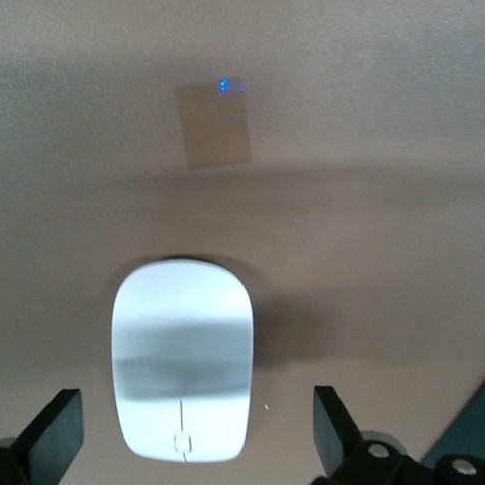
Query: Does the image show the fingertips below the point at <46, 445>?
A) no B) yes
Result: A) no
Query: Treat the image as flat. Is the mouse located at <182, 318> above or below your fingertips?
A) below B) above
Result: B) above
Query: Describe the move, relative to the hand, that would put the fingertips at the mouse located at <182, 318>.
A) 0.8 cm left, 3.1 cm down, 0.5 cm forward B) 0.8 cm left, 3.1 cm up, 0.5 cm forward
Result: B) 0.8 cm left, 3.1 cm up, 0.5 cm forward
